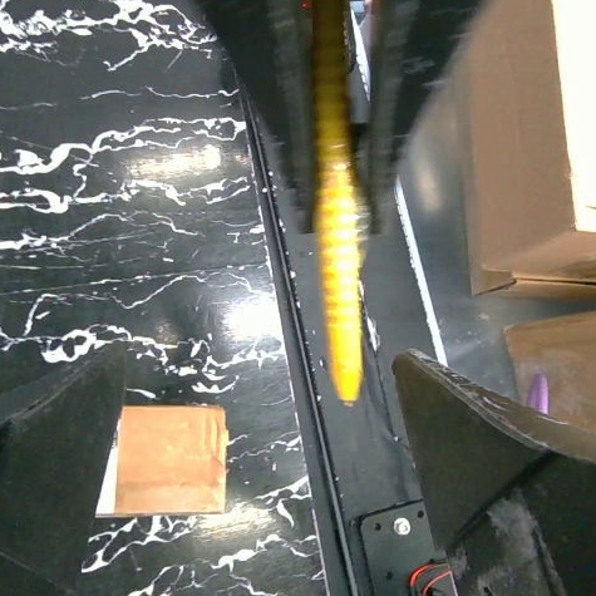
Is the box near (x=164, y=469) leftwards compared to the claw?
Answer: yes
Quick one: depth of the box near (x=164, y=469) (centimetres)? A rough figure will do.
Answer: around 33 cm
